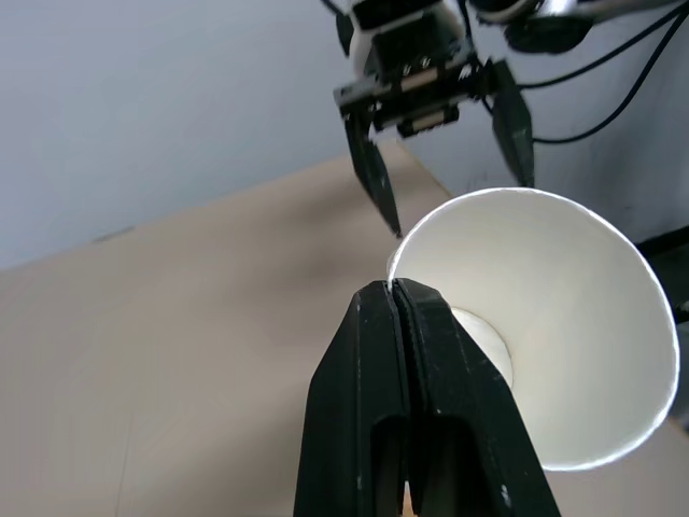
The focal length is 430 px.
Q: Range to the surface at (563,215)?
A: Maybe 11.5 centimeters.
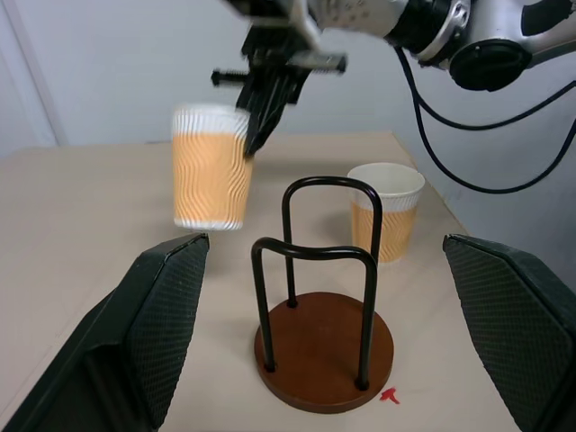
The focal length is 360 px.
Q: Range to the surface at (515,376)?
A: Maybe 7.1 centimeters.
